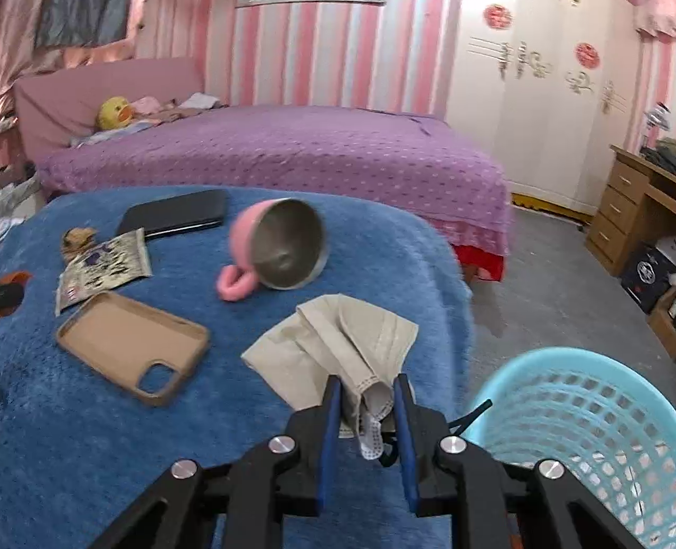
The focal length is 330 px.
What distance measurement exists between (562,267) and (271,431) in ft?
5.773

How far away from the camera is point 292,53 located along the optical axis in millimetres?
2373

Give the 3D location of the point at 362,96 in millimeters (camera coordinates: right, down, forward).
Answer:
(177, -1550, 2521)

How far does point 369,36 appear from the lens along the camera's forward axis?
2217 millimetres

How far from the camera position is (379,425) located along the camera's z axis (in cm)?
11.0

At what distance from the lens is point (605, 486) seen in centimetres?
20.1

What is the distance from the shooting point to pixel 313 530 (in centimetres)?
11.9

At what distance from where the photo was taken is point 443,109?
209.2 cm

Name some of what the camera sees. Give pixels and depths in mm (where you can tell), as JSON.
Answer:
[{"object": "light blue mesh basket", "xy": [592, 443]}, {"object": "beige face mask", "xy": [336, 346], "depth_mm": 138}, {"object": "wooden desk", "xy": [660, 216]}]

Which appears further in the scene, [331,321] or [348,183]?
[348,183]

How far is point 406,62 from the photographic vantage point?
7.550ft

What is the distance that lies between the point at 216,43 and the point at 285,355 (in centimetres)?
333.4

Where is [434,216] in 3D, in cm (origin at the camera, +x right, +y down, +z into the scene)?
(29.0, -17.9, 95.2)

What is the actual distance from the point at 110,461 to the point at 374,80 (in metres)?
2.936

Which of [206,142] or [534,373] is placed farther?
[206,142]

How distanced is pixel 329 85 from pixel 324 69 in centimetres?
15.3

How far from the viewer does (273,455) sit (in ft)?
0.228

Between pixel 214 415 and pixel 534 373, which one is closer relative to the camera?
pixel 214 415
